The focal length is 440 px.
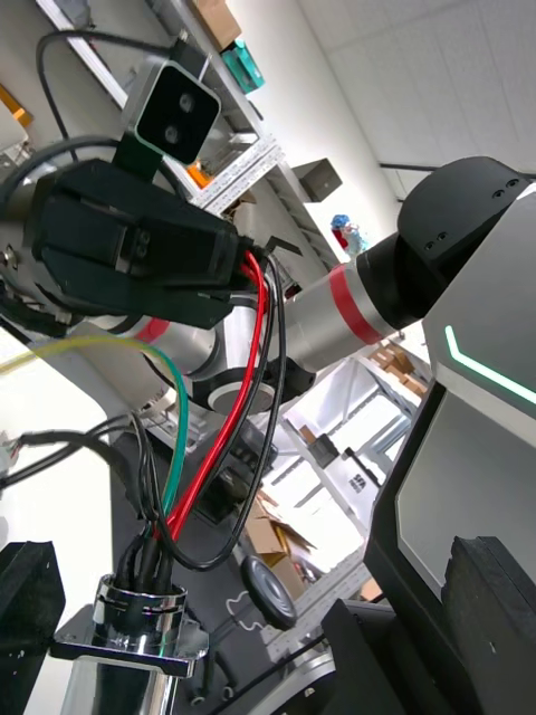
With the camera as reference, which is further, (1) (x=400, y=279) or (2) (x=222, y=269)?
(1) (x=400, y=279)

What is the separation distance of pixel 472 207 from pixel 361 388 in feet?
13.081

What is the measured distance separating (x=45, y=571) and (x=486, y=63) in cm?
339.1

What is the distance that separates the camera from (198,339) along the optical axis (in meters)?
0.492

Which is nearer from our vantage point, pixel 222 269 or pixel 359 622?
pixel 222 269

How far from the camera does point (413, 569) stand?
25.3 centimetres

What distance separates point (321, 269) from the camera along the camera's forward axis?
10.887 feet

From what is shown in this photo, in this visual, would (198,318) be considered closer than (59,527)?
Yes

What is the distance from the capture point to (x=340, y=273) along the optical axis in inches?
18.82

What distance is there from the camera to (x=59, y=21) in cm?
219.2

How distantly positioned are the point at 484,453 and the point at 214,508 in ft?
9.478

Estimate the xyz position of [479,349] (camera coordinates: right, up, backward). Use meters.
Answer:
(0.121, 0.004, -0.246)

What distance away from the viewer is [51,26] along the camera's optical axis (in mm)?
2231

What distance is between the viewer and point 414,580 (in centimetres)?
25.1

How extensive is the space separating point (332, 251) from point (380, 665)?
3.093 meters

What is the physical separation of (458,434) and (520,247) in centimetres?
11.3

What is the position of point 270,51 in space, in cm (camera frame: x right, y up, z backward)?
(4.9, 230.7, -328.8)

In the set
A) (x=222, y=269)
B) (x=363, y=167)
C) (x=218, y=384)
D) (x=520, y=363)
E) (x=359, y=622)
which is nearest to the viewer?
(x=222, y=269)

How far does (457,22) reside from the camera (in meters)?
2.579

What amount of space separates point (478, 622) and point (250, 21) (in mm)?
3971

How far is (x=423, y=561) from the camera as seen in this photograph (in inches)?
9.47

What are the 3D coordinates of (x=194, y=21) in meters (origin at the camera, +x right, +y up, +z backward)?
(-0.350, 1.688, -2.185)

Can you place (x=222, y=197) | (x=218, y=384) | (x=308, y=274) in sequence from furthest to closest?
(x=308, y=274) > (x=222, y=197) > (x=218, y=384)
